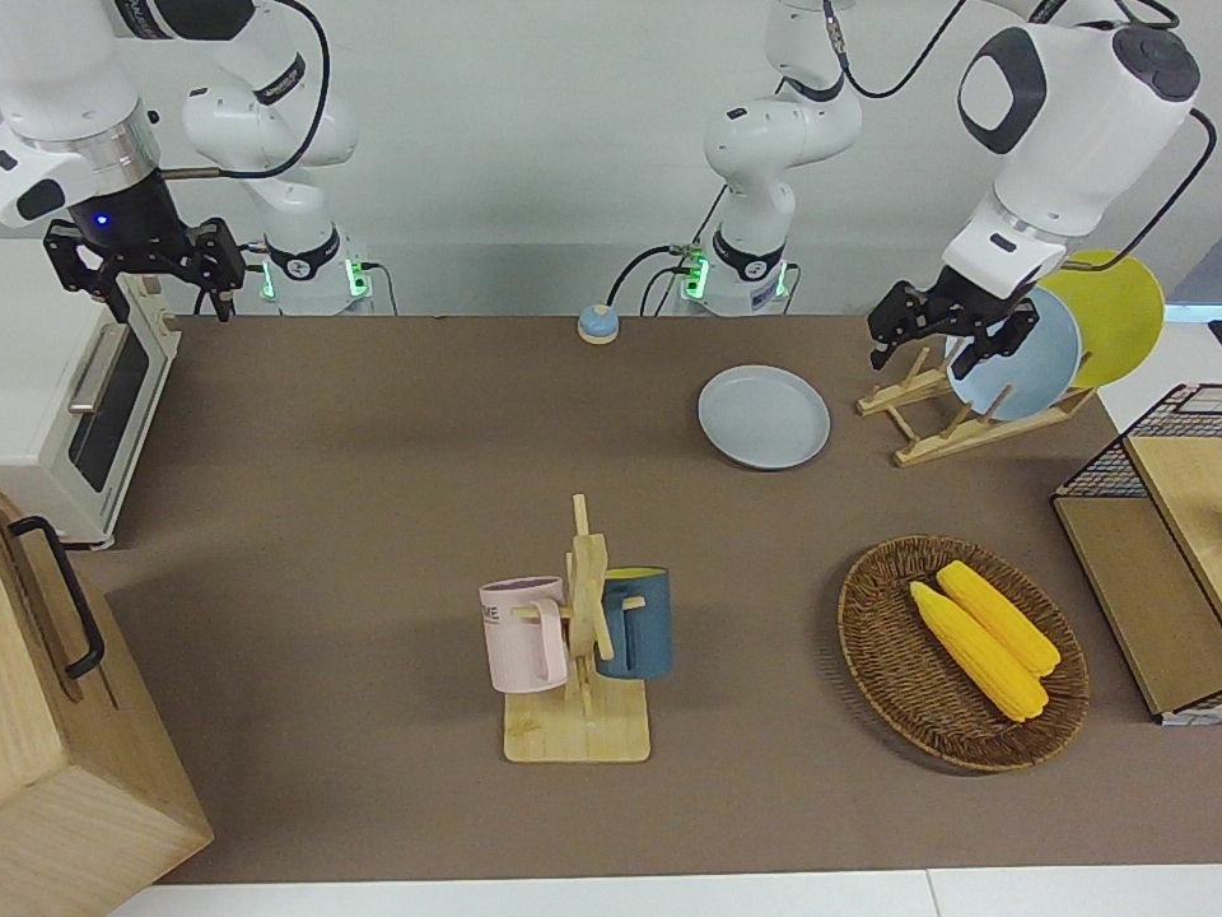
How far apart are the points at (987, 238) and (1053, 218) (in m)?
0.048
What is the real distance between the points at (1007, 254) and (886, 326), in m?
0.142
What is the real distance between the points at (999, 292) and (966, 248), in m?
0.046
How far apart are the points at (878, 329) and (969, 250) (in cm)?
13.8
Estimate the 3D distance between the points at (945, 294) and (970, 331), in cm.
6.7
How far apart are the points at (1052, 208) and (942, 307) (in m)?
0.140
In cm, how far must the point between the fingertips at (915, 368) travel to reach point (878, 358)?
5.4
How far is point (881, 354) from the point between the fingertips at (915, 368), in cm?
5.6
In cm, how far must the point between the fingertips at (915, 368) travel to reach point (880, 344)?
6.0
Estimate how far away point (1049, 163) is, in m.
0.618
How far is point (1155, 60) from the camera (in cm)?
56.1
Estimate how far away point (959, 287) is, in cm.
72.9
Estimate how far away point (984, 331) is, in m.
0.777
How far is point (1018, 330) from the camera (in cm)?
78.2
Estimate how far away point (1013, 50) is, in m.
0.639
